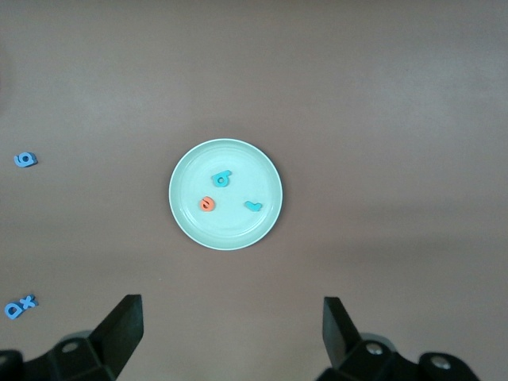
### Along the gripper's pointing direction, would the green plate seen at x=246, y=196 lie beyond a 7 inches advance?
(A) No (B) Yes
B

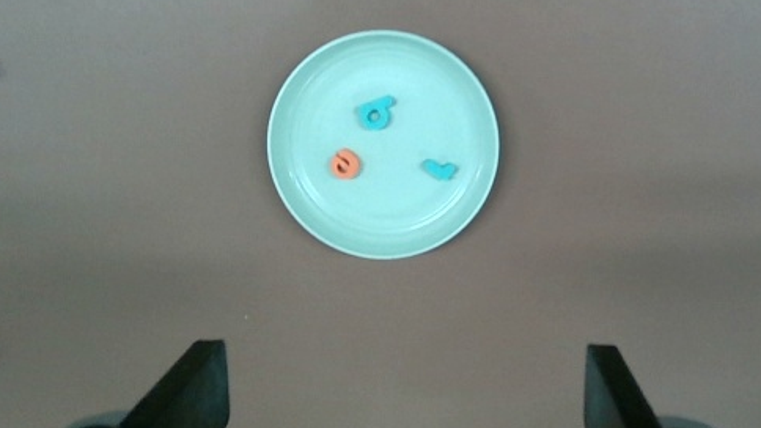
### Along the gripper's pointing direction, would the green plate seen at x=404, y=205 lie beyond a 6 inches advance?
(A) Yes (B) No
A

